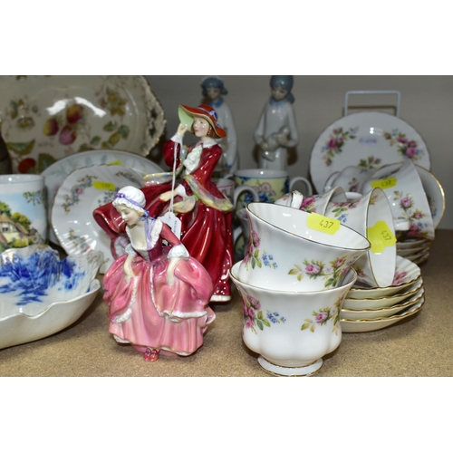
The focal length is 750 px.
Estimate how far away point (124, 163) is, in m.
0.80
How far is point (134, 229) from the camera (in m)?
0.62
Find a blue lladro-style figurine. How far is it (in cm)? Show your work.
Pixel: (224, 120)
Edges: (211, 75), (234, 171)
Size in pixels = √((234 - 211)² + (171 - 75)²) = 99 px
Physical size ≈ 10.9 cm
Depth = focal length · physical size / size in pixels = 750 · 10.9 / 99 = 82.6 cm
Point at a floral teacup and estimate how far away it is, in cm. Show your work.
Pixel: (297, 249)
Edges: (247, 246), (362, 254)
Size in pixels = √((362 - 247)² + (254 - 246)²) = 115 px
Physical size ≈ 9.0 cm
Depth = focal length · physical size / size in pixels = 750 · 9.0 / 115 = 58.7 cm
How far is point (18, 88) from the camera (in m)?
0.83
